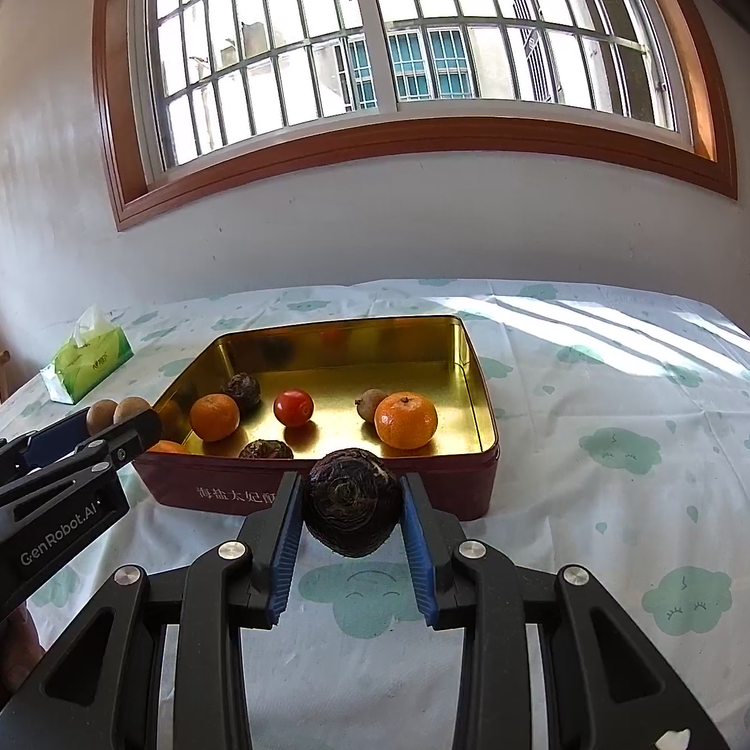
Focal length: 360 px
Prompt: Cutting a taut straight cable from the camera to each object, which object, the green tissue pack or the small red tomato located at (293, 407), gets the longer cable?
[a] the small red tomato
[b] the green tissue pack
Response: b

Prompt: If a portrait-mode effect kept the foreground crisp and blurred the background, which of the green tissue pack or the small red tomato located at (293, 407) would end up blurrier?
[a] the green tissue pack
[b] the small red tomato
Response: a

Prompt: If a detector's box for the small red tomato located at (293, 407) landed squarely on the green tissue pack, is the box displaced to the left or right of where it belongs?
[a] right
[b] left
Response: b

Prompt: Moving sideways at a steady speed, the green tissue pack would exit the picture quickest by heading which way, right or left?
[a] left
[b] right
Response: a

